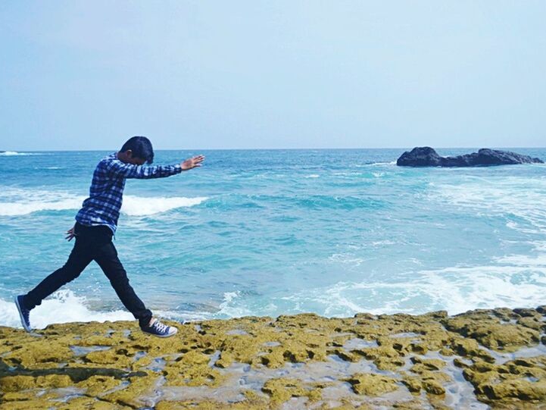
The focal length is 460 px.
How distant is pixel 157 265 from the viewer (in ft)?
37.6

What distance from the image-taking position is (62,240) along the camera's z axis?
1451cm

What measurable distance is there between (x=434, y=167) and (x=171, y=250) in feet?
155

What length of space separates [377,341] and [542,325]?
218 centimetres

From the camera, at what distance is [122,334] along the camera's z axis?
5.42m

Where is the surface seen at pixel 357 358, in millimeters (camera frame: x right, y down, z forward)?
(869, 1577, 4694)

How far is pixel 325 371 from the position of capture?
4.36m

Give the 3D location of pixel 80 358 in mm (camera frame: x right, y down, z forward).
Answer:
(-1921, 1535, 4548)

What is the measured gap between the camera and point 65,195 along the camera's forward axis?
90.2 feet

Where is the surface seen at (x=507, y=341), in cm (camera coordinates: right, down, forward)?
(262, 152, 513)

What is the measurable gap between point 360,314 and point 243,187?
25.5 meters

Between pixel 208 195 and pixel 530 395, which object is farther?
pixel 208 195

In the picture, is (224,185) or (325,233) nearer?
(325,233)

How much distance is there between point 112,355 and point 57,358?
51 centimetres

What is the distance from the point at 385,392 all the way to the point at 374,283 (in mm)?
5646

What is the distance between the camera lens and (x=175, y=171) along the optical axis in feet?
12.3

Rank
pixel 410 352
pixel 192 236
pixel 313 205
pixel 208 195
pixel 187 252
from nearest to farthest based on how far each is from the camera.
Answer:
pixel 410 352 → pixel 187 252 → pixel 192 236 → pixel 313 205 → pixel 208 195

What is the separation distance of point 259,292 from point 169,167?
5.93 metres

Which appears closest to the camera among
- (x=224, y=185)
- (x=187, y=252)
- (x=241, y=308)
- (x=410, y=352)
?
(x=410, y=352)

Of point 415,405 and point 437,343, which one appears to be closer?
point 415,405

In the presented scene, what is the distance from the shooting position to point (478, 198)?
23957mm

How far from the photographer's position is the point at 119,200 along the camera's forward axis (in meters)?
4.10

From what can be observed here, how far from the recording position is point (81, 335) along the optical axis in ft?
17.6
